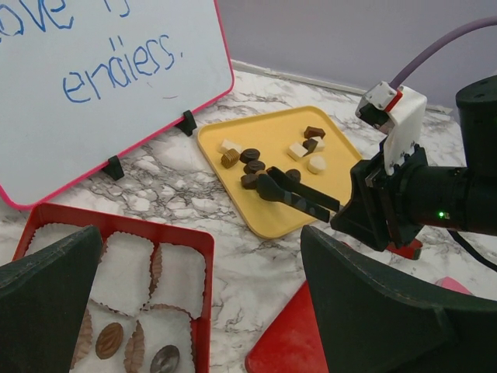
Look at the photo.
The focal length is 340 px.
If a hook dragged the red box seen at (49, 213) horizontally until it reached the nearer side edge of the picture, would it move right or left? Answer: Left
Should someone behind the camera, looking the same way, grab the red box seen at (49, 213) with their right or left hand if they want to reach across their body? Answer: Right
